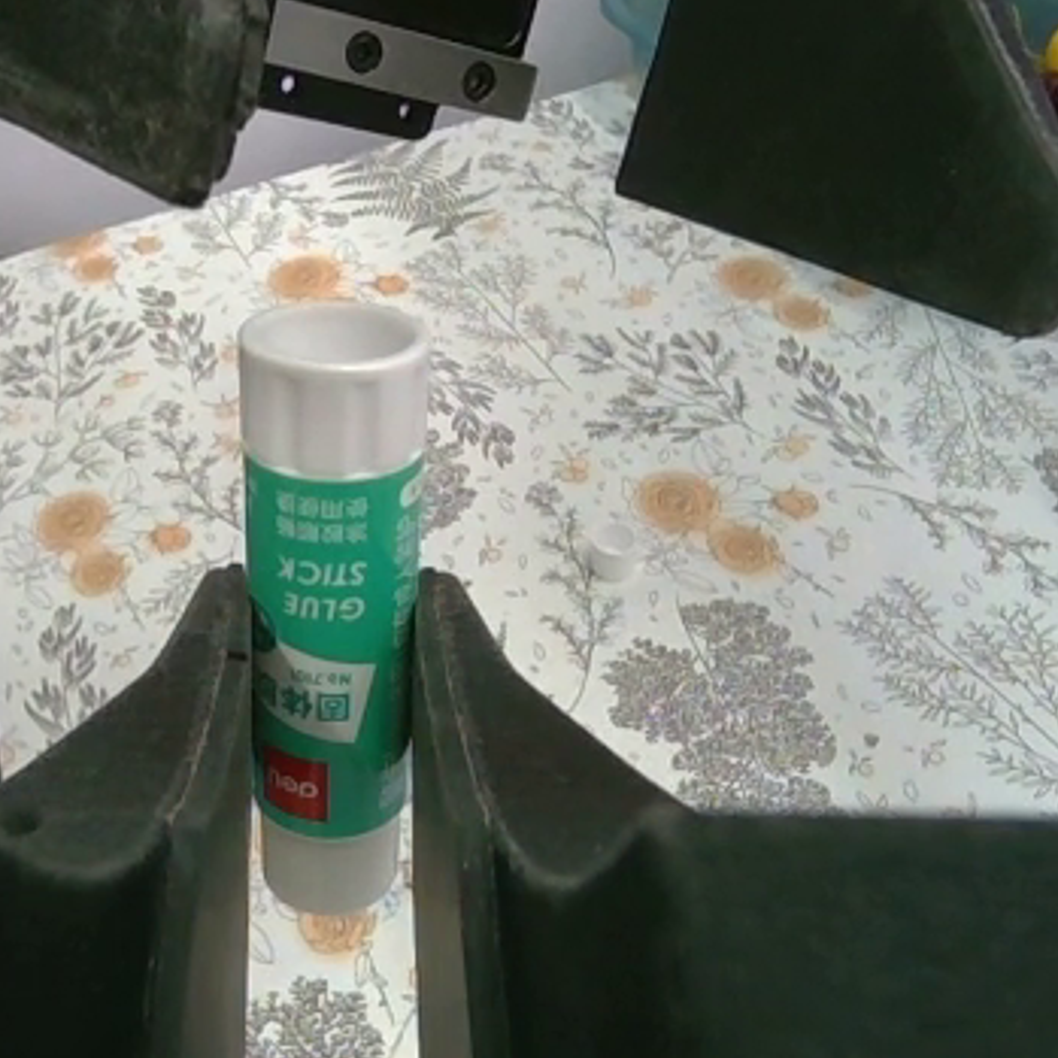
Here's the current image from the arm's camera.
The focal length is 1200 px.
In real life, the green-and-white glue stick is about 6.9 cm long.
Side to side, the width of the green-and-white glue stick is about 1.7 cm.
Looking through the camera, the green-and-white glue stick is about 11.8 cm away.
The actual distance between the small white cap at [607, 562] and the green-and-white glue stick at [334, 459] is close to 44.7 cm.
